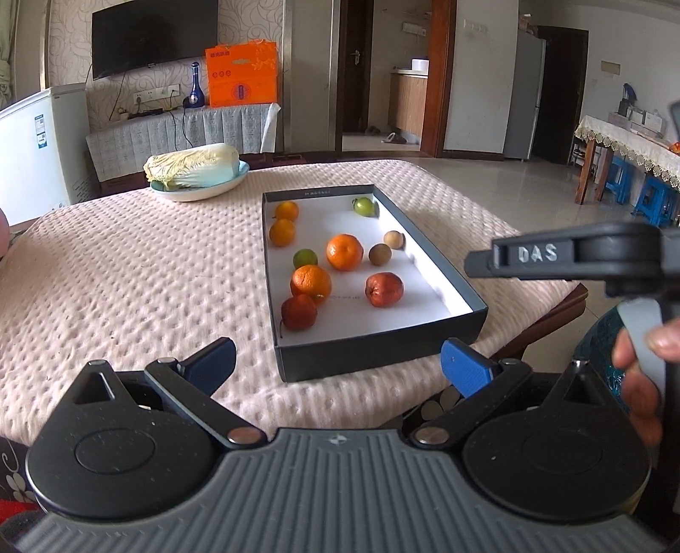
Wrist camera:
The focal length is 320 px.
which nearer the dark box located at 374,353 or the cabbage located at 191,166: the dark box
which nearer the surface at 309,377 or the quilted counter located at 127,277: the surface at 309,377
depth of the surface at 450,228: 45.9 centimeters
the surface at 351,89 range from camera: 323.0 centimeters
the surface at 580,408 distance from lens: 5.4 centimeters
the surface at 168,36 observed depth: 143.7 centimeters
